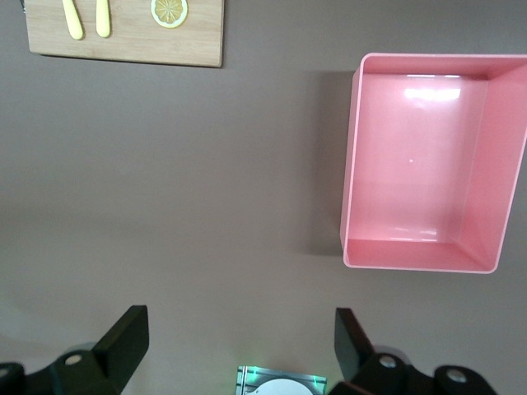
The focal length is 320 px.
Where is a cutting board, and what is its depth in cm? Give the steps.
Position in the image: (136, 40)
Endpoints: (28, 33), (221, 33)
Apparent size = 221 − 28 = 193 px
Physical size ≈ 33.7 cm
Distance from the camera = focal length × physical size / apparent size = 320 × 33.7 / 193 = 55.9 cm
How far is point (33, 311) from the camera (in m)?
0.698
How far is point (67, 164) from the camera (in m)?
0.607
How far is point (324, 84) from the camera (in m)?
0.539
